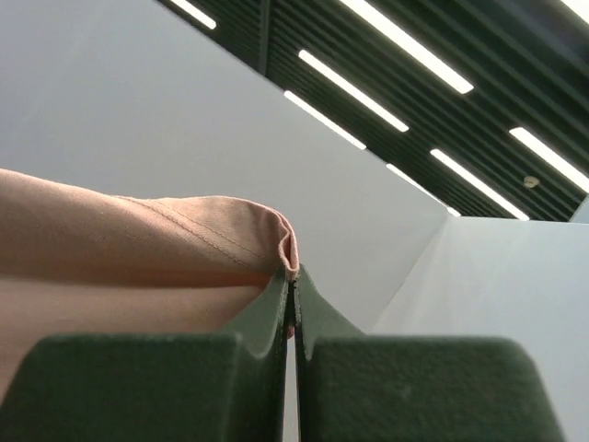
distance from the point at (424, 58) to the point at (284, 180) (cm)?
About 210.8 cm.
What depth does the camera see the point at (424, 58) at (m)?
Close to 2.377 m.
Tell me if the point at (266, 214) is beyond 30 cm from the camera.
no
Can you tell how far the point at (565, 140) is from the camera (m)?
Maybe 2.348 m.
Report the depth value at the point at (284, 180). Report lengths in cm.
It's roughly 74.9 cm from the lens.
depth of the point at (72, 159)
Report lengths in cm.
69.8 cm, roughly.
